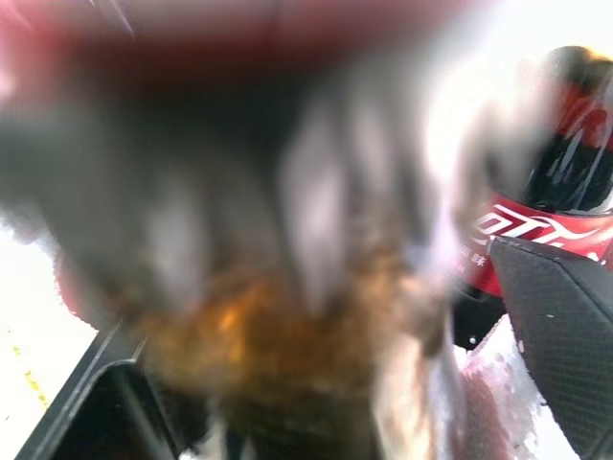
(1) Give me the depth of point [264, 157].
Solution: Somewhere near 3.5 inches.
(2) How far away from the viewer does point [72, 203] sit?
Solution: About 3.7 inches.
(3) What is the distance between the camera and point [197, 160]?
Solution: I'd estimate 3.5 inches.
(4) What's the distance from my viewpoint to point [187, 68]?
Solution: 3.5 inches from the camera.
